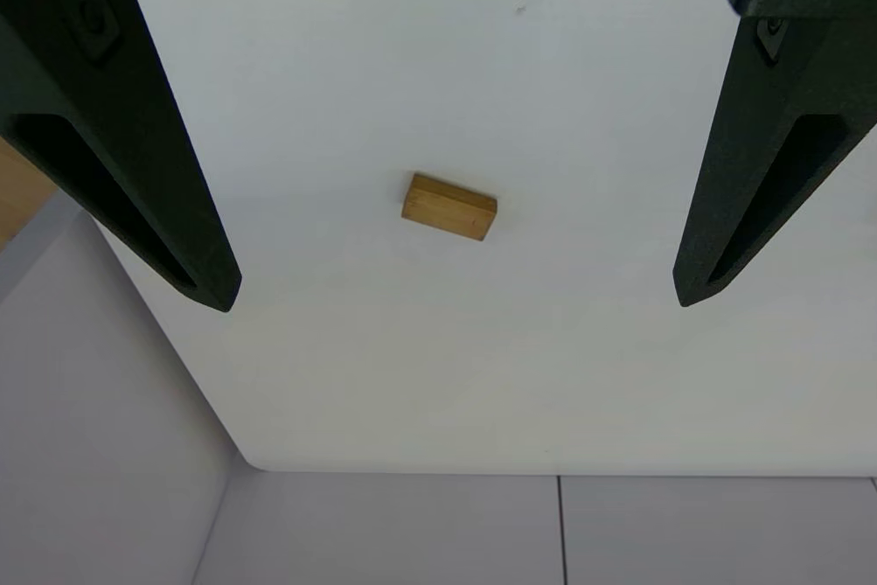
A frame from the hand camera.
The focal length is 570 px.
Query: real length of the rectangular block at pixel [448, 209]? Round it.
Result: around 2 in
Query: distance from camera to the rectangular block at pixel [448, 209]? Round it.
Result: around 14 in
